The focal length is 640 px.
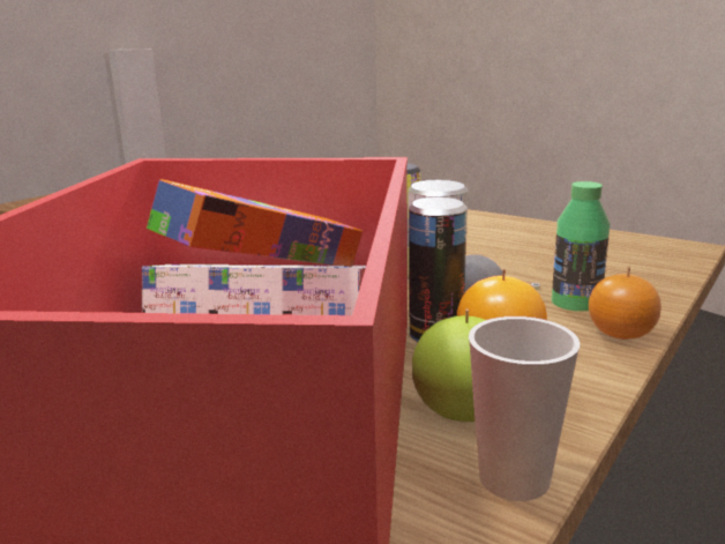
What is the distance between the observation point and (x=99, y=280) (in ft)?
1.778

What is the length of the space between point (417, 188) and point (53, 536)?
49.3 cm

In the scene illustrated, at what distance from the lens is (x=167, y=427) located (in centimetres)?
27.5

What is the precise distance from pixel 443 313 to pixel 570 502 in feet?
0.746

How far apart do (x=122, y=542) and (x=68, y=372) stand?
0.289ft

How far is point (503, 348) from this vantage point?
1.384ft

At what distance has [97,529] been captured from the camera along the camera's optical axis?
29.8cm

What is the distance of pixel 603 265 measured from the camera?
667mm

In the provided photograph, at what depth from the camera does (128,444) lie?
0.918 feet

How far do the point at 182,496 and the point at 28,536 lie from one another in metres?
0.081

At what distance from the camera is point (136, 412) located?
27.4 cm

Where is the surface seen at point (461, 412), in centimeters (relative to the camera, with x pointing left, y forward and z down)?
(-7.1, 45.9, 10.1)

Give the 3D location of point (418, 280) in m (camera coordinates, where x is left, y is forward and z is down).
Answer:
(-0.052, 0.589, 0.007)

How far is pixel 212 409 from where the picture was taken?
27.0 cm

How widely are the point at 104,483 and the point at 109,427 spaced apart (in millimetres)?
30

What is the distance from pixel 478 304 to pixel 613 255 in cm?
38.2

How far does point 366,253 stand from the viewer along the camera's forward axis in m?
0.632

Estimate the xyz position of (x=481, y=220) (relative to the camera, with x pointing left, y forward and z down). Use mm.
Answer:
(-193, 1032, -84)
